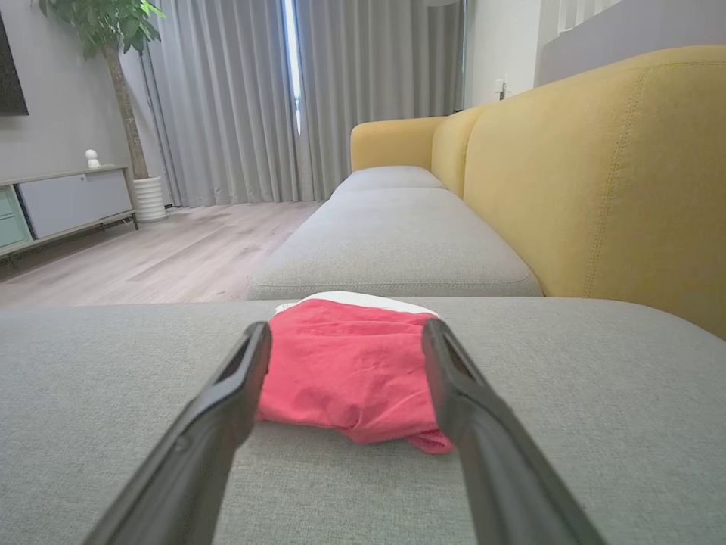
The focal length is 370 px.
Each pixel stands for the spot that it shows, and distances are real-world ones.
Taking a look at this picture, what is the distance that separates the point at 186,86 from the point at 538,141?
3750 mm

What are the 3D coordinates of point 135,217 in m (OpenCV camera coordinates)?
(-1.814, -0.440, 2.900)

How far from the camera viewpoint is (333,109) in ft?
11.665

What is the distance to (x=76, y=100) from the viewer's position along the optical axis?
273.2 centimetres

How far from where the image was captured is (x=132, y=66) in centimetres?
335.1

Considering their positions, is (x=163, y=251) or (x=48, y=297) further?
(x=163, y=251)

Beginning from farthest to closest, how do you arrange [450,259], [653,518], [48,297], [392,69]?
[392,69], [48,297], [450,259], [653,518]

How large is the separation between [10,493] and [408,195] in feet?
4.247

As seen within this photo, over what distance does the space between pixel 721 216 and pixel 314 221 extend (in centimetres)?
84.8

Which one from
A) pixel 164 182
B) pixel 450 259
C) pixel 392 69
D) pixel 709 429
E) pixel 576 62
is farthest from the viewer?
pixel 164 182

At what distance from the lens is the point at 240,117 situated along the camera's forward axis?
3.626m

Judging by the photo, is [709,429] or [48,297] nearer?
[709,429]

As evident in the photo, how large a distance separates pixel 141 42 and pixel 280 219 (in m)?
1.675

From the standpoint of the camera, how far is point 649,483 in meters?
0.219

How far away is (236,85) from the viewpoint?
11.616 ft

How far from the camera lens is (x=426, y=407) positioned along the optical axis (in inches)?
9.25

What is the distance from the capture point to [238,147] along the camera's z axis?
3713 millimetres

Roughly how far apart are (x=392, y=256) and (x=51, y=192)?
2.419 m

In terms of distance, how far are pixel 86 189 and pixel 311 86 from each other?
2.095 m

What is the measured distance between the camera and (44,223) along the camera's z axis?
6.782ft

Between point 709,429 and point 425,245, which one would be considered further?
point 425,245

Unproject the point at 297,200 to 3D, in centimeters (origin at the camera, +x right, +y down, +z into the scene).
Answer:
(-67.0, -73.2, 383.4)

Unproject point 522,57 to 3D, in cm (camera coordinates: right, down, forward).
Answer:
(73.8, -99.5, 183.4)
